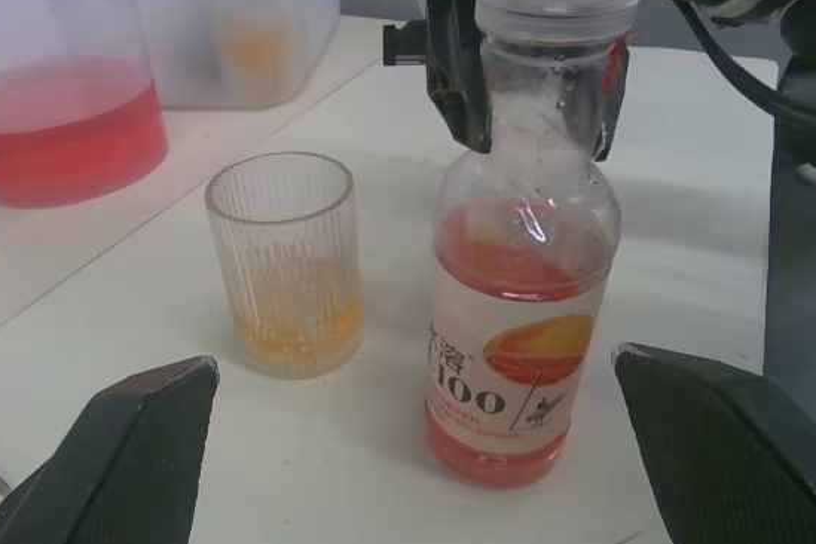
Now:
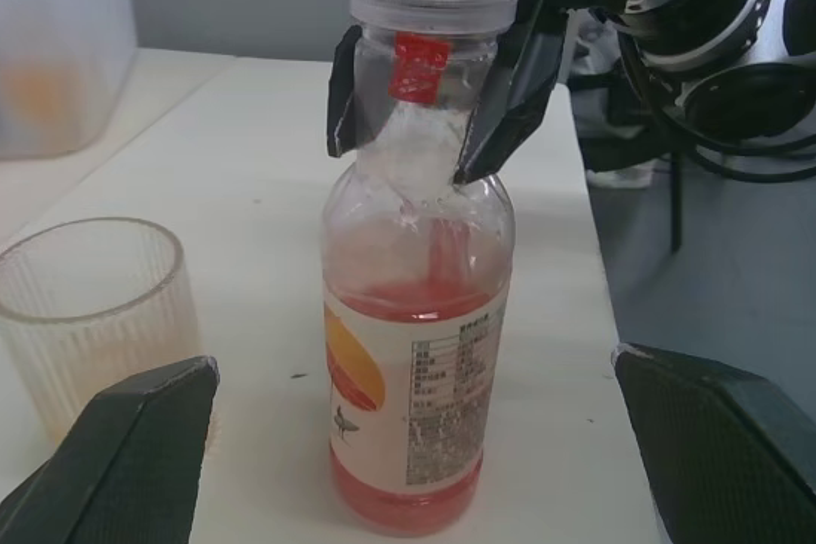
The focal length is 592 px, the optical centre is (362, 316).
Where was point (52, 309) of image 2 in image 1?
[250, 220]
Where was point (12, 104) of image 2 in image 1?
[233, 62]
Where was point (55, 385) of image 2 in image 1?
[246, 276]
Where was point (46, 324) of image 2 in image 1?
[247, 225]
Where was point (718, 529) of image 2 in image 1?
on the gripper
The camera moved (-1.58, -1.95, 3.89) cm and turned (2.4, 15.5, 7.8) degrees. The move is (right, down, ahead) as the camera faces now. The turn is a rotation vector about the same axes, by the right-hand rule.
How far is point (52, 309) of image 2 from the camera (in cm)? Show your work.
Same point in image 1: (250, 220)
Lens distortion: small
Corrected for the turn = (250, 220) rotated by (-2.4, -15.5, -7.8) degrees = (60, 266)
Parallax in y = 266 - 309 = -43 px
Pixels from centre = 266 - 316 = -50 px
Depth = (focal length * move down - pixels from centre * move ahead) / parallax = (592 * (-1.95) - (-50) * 3.89) / (-43) = (-1154.4 - (-194.5)) / (-43) = -959.9 / (-43) = 22.3 cm
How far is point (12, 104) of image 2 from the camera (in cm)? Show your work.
Same point in image 1: (233, 62)
Lens distortion: small
Corrected for the turn = (233, 62) rotated by (-2.4, -15.5, -7.8) degrees = (18, 98)
Parallax in x = 18 - 12 = 6 px, too small to triangulate
Depth by eye: about 44.8 cm
